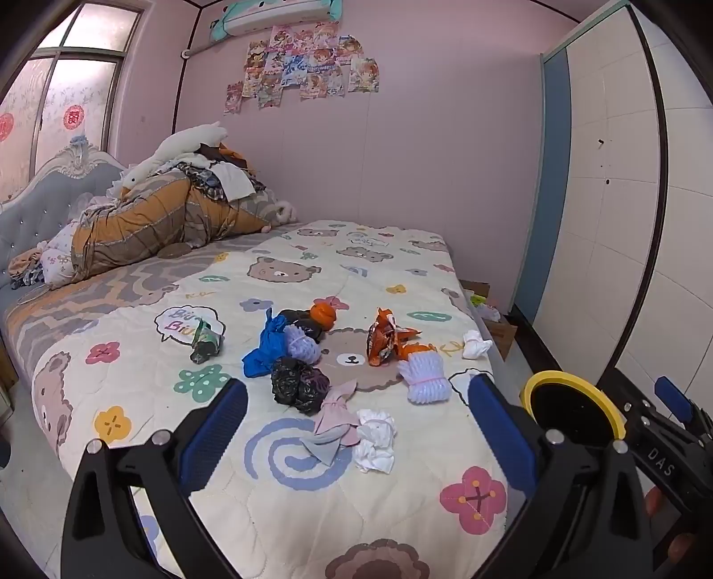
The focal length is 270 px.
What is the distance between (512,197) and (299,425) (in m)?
1.900

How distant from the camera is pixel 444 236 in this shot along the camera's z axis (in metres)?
1.781

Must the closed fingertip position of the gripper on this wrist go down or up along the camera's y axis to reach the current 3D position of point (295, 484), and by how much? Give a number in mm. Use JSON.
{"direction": "down", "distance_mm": 150}

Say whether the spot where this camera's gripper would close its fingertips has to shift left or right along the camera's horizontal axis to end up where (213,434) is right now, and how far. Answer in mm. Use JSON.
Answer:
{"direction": "left", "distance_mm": 48}

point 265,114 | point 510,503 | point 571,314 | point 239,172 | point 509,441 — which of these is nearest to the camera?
point 509,441

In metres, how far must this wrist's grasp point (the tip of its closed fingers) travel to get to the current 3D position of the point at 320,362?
0.330

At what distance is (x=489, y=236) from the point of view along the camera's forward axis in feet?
5.613

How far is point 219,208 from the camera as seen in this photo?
121.2 cm

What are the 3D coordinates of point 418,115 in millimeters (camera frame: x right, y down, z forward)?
(408, -1242, 1468)

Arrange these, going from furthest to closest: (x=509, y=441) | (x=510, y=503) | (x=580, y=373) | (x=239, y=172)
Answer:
(x=239, y=172) → (x=580, y=373) → (x=510, y=503) → (x=509, y=441)

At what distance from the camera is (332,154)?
5.535 ft

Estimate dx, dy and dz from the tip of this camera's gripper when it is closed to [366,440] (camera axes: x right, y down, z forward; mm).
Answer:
(11, 110, 134)

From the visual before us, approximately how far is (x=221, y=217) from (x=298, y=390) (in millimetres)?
1236

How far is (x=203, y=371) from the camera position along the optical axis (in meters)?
0.381

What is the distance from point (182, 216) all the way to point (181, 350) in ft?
3.220

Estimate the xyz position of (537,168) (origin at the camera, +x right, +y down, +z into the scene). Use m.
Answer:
(1.248, -0.931, 1.425)

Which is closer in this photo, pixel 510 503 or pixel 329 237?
pixel 510 503

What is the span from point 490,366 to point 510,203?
1.579 meters

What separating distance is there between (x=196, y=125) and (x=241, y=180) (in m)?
1.213

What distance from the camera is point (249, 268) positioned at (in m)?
0.842

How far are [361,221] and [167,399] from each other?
1.722m

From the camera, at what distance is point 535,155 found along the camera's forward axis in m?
1.387

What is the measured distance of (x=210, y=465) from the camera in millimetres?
70

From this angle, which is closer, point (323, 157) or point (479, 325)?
point (479, 325)

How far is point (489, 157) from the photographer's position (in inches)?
58.56

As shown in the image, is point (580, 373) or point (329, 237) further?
point (329, 237)

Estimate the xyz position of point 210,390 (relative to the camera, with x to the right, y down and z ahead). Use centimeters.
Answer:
(-21.2, 12.7, 34.1)
